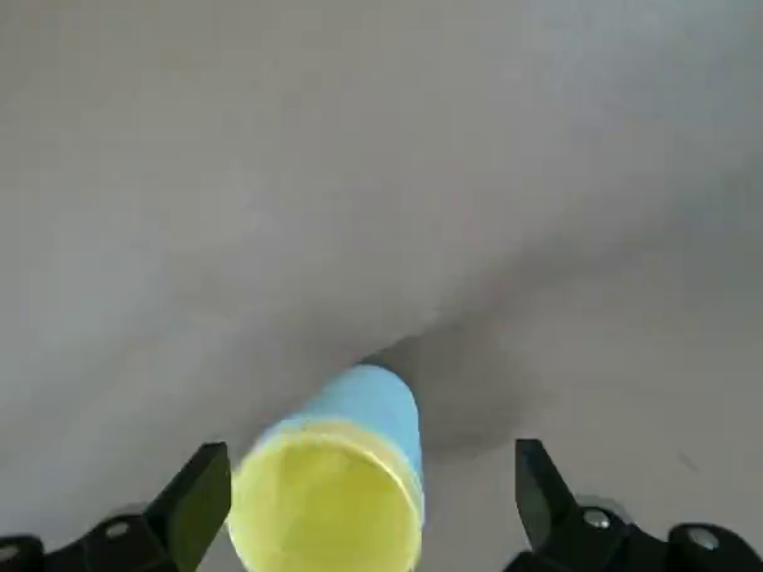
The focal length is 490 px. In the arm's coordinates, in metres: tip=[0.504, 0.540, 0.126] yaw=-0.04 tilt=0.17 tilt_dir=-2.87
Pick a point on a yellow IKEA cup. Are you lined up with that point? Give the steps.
Yellow IKEA cup: at (328, 496)
Spot straight below the gripper: (423, 335)
Error right in the picture ≈ -0.024 m
Error up in the picture ≈ -0.035 m
Picture right, in the arm's axes = (cos(yaw), sin(yaw)) = (cos(-0.04), sin(-0.04)) = (0.999, -0.040)
Picture up, in the arm's axes = (-sin(yaw), cos(yaw)) = (0.040, 0.999)
Move = error right × picture right + error up × picture up = -0.024 × (0.999, -0.040) + (-0.035) × (0.040, 0.999) = (-0.025, -0.034) m
Goal = tip + move = (0.504, 0.540) + (-0.025, -0.034) = (0.479, 0.506) m
Length of the move = √((-0.025)² + (-0.034)²) = 0.042 m
Lined up (within 0.02 m)? 0.042 ≥ 0.02, so no
